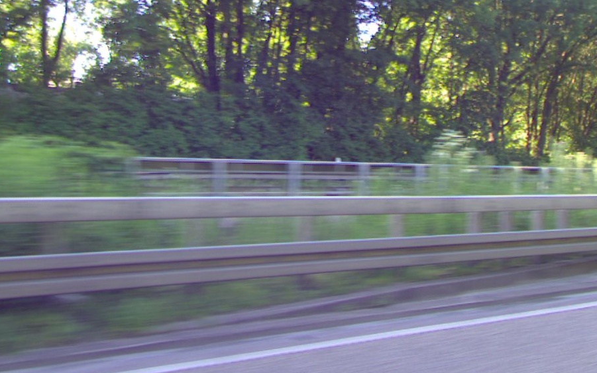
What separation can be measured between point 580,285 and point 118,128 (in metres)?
18.6

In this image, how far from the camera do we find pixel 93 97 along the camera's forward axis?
2294cm

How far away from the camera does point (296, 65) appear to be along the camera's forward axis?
28.0 meters

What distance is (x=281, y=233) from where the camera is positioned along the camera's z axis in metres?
7.69

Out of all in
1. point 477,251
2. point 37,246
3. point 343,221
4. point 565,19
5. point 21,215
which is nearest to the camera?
point 21,215

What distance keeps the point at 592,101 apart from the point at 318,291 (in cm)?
4132

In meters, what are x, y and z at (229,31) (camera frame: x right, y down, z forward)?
(-3.60, -7.70, 33.29)

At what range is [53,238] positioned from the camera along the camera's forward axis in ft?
17.6

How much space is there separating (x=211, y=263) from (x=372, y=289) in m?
1.89

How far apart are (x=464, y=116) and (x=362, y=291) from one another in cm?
3089

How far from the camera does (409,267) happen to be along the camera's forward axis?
7.91 meters

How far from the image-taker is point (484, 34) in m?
30.7

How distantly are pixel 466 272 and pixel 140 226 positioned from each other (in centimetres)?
382

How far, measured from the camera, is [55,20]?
2540 centimetres

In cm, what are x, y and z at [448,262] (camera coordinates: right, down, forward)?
(184, 89, 842)

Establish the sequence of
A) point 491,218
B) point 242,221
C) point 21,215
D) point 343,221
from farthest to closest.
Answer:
point 491,218 > point 343,221 > point 242,221 > point 21,215

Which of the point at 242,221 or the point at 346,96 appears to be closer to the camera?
the point at 242,221

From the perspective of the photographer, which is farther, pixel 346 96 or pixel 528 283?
pixel 346 96

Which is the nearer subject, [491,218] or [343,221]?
[343,221]

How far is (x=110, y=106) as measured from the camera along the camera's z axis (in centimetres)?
2320

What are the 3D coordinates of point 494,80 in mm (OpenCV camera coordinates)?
(10629, -5627, 37117)

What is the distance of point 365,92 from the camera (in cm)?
3076

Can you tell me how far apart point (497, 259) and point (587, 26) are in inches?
1256
